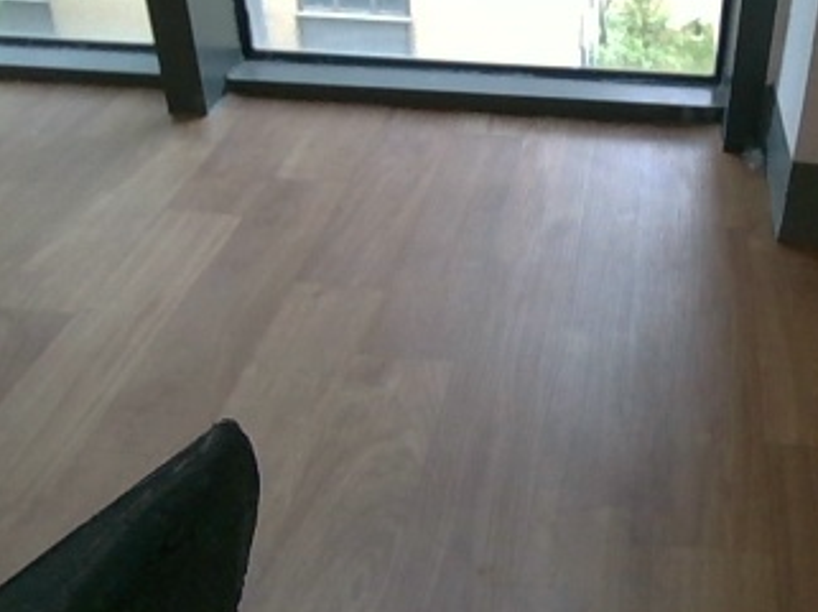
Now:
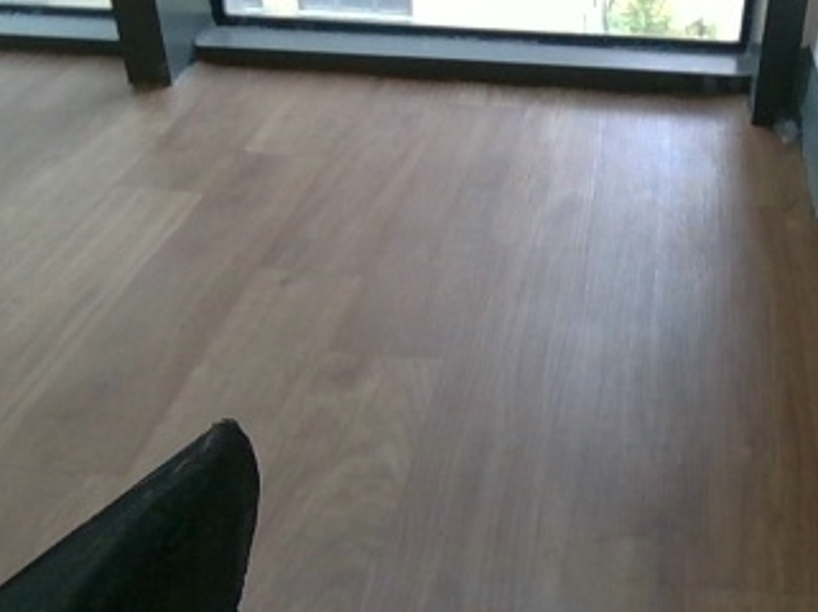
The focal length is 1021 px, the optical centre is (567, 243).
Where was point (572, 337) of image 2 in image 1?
[572, 339]
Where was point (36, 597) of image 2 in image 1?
on the gripper
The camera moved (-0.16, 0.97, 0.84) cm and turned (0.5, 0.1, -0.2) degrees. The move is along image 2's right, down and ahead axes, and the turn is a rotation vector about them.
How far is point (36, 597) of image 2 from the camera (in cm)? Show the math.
Same point in image 1: it moves with the camera, so can't triangulate
Depth by eye ≈ 7.2 cm
